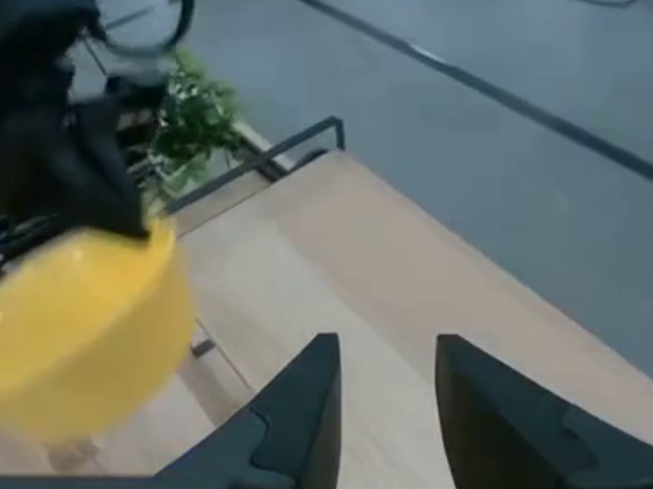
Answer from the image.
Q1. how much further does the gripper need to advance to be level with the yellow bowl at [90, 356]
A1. 0.094 metres

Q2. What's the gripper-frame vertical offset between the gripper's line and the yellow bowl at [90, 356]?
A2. 0.056 metres down

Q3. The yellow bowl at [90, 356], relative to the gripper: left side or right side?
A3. left

